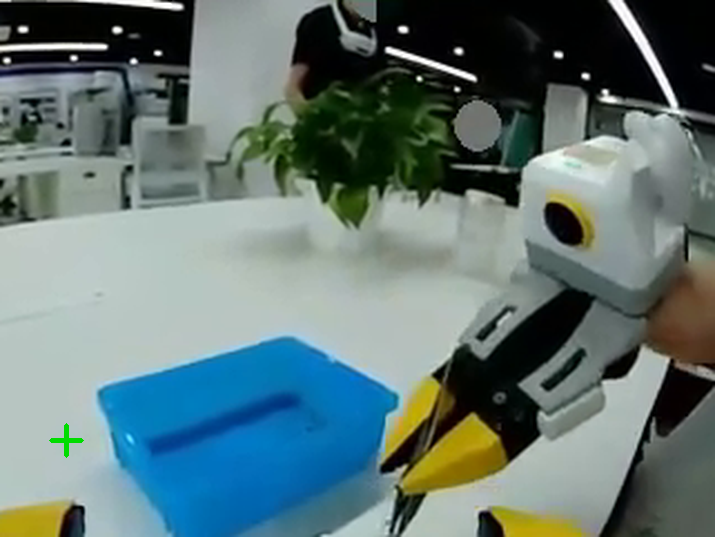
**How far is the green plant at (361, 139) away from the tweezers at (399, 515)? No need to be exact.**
24 inches

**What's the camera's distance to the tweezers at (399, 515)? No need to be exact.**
8 inches

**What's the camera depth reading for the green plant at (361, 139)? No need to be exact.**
29 inches

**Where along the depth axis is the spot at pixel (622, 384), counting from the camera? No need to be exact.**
18 inches

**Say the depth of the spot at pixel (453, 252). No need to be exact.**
37 inches

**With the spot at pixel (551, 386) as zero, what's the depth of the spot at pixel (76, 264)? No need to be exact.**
18 inches

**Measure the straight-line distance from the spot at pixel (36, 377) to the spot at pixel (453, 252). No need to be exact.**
31 inches

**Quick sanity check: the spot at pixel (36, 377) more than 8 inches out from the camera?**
Yes

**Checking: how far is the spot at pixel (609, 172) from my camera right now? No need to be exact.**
7 inches

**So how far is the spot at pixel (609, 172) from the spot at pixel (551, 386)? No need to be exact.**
4 inches

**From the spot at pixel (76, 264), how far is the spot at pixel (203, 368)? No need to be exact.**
19 inches

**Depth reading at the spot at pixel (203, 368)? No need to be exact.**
13 inches

